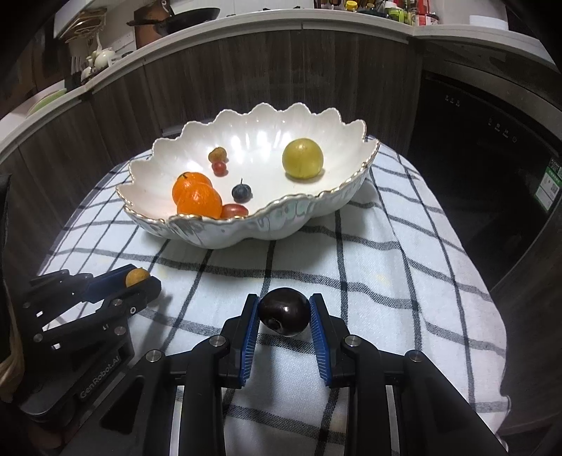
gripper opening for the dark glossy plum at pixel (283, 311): 3 centimeters
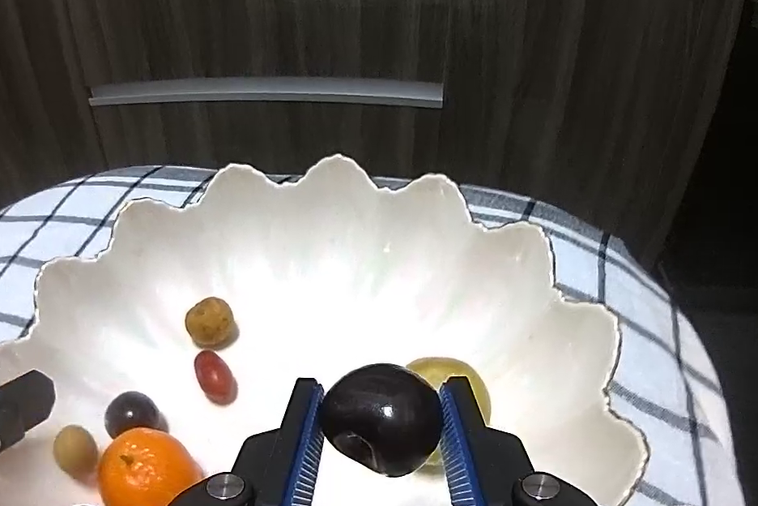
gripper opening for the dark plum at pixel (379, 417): 3 centimeters
